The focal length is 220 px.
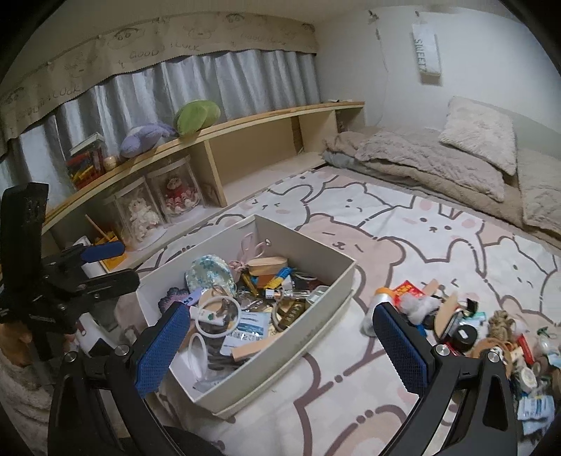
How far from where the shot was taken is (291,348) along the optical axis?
27.2 cm

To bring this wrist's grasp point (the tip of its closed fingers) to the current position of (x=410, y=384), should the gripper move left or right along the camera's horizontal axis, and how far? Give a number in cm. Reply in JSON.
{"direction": "right", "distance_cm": 5.0}

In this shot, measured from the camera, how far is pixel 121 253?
0.209 m

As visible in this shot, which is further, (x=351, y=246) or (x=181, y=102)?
(x=181, y=102)

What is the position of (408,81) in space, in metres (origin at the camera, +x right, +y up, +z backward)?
(0.691, 0.880, -0.790)

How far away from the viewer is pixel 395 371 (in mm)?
263

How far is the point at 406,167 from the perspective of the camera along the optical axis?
0.719 metres

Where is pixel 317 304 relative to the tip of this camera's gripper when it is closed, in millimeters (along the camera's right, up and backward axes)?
(45, -46, -147)

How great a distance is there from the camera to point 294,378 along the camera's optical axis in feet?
0.950

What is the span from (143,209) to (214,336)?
21.67 inches

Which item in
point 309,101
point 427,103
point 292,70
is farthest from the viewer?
point 309,101

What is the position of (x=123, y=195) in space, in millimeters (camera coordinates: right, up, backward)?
(-505, 146, -543)

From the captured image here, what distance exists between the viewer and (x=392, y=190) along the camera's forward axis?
0.722 metres

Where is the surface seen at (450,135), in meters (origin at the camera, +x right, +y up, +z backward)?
(0.707, 0.445, -0.621)

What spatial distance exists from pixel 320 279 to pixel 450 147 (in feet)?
2.711

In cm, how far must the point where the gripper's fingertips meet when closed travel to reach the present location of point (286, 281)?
28.5

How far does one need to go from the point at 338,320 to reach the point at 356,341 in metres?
0.056

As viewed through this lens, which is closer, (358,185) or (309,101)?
(358,185)

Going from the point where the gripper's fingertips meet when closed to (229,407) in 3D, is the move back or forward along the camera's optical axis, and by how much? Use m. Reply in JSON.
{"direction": "forward", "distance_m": 0.091}

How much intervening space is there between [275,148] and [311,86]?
55.8 centimetres

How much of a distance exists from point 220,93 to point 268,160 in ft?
1.452

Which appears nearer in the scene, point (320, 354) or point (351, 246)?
point (320, 354)

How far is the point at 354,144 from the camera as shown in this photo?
896mm

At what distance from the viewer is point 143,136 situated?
0.434 metres

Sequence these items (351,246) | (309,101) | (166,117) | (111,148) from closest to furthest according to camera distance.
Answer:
(351,246) → (111,148) → (166,117) → (309,101)

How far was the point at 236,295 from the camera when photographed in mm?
404

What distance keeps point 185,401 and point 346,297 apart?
0.337 meters
